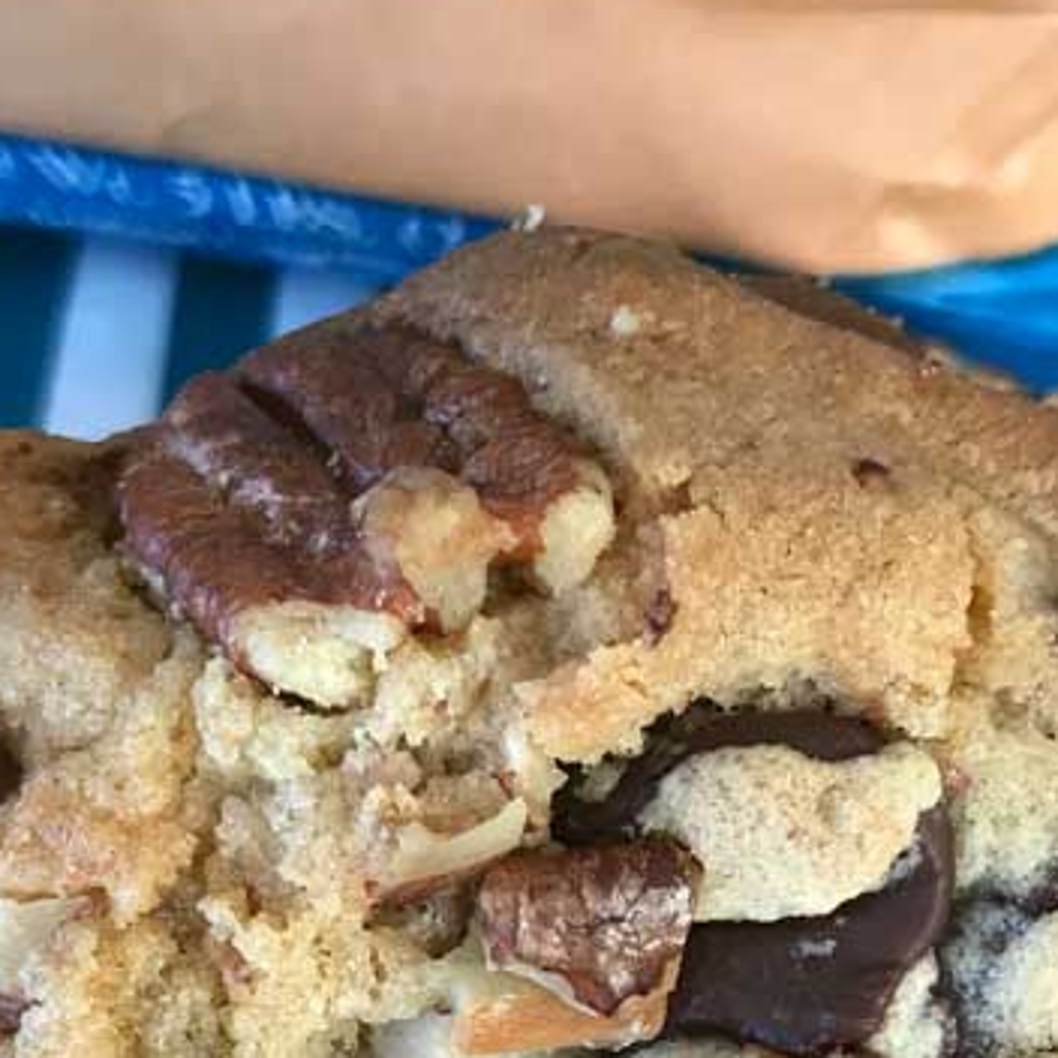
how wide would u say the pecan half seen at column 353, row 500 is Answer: 0.022 meters
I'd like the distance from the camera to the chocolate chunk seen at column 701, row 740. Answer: 0.216 meters
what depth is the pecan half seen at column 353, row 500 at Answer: 0.217 meters
